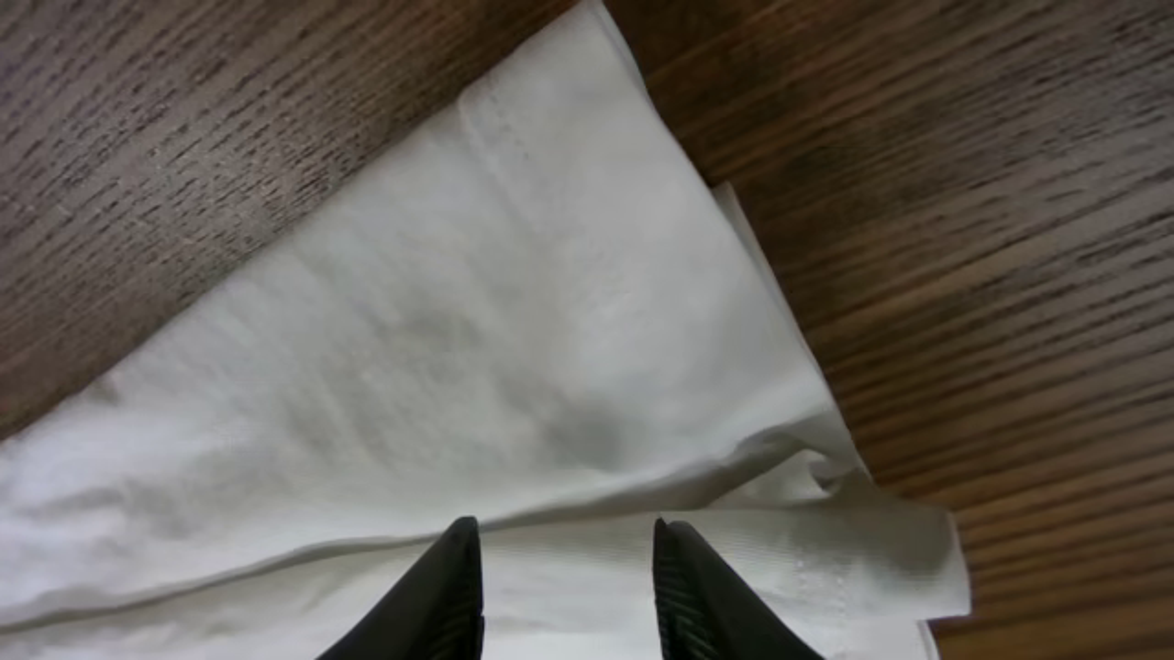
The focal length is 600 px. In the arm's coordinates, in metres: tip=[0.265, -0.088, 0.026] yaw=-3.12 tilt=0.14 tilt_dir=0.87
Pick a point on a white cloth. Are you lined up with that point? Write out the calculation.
White cloth: at (503, 351)
Where the gripper would land: (596, 416)
Gap right in the picture ≈ -0.019 m
Gap up in the picture ≈ 0.013 m
Picture right, in the arm's axes = (cos(yaw), sin(yaw)) = (cos(-3.12), sin(-3.12)) = (-1.000, -0.022)
Picture up, in the arm's axes = (-sin(yaw), cos(yaw)) = (0.022, -1.000)
Move = gap right × picture right + gap up × picture up = -0.019 × (-1.000, -0.022) + 0.013 × (0.022, -1.000) = (0.019, -0.013) m
Target = tip + move = (0.265, -0.088) + (0.019, -0.013) = (0.284, -0.101) m
Distance to move = √(0.019² + (-0.013)²) = 0.023 m
Lined up (within 0.02 m)? 0.023 ≥ 0.02, so no
